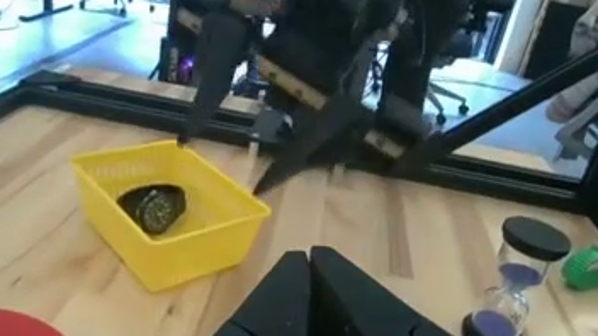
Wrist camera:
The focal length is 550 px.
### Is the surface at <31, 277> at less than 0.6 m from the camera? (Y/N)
Y

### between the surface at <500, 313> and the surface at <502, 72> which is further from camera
the surface at <502, 72>

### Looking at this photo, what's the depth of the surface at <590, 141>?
2.344 m

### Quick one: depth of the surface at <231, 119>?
0.735 m

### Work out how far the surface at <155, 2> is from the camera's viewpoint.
4.533 m

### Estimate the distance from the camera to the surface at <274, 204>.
0.578 m

